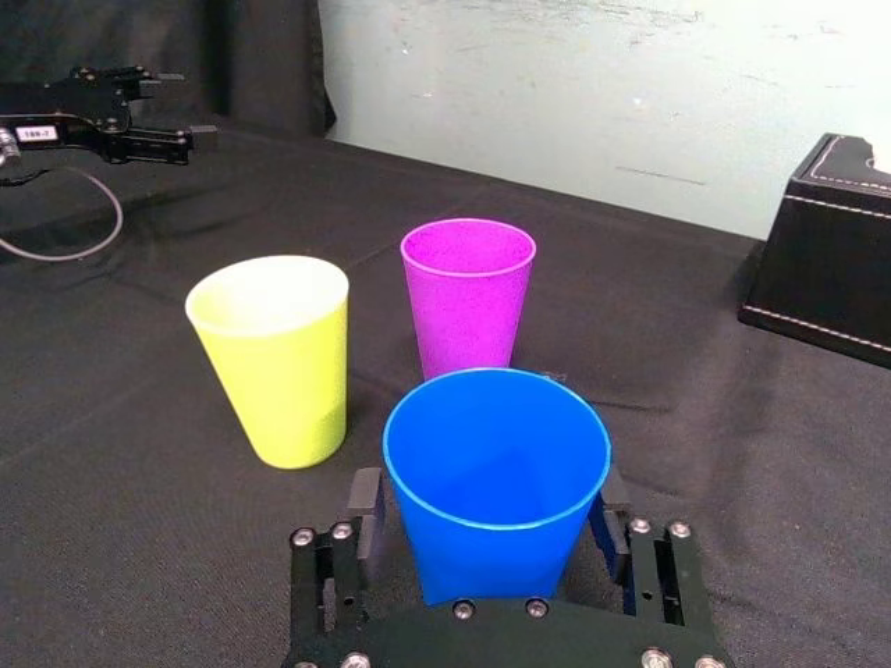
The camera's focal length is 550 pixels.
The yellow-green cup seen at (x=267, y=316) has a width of 0.05 metres.
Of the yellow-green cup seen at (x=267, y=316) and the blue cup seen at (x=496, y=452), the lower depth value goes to the blue cup.
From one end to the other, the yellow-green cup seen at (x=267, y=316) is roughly 0.09 metres.
